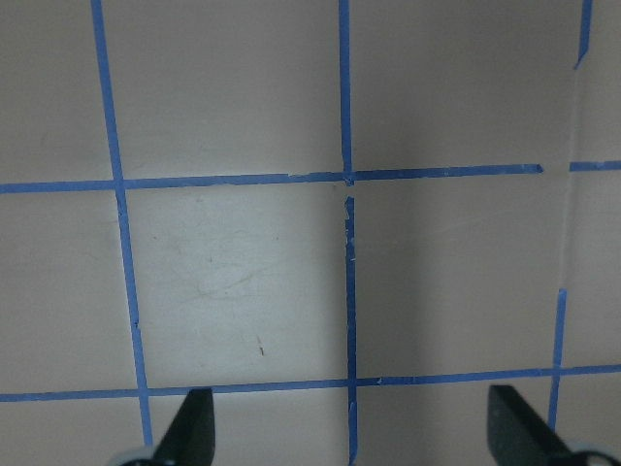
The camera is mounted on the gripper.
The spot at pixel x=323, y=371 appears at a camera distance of 52 centimetres.
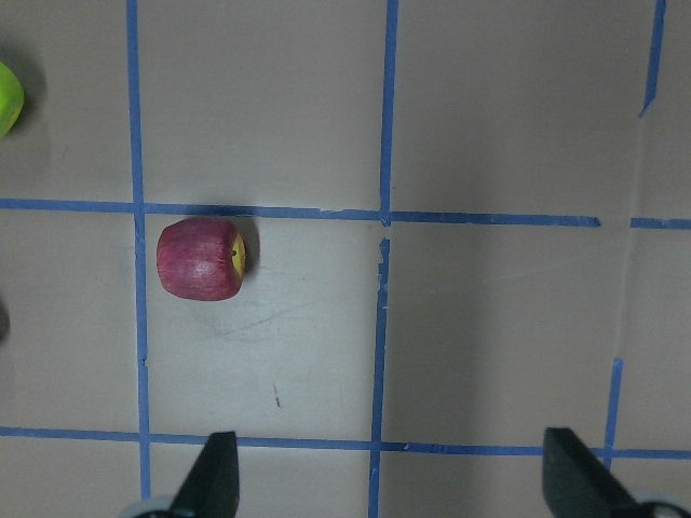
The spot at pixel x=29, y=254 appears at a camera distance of 49 centimetres.
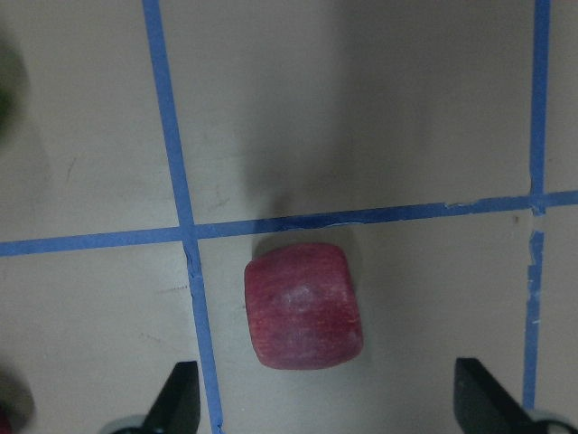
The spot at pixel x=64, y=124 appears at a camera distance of 27 centimetres.
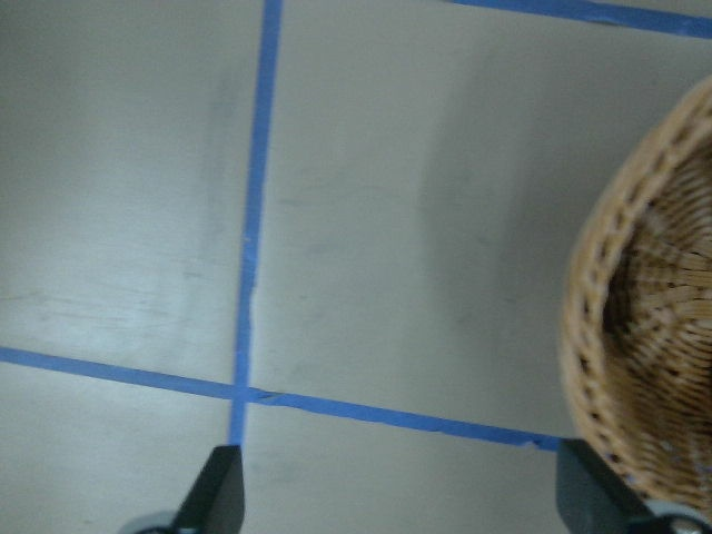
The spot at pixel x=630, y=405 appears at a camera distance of 27 centimetres.
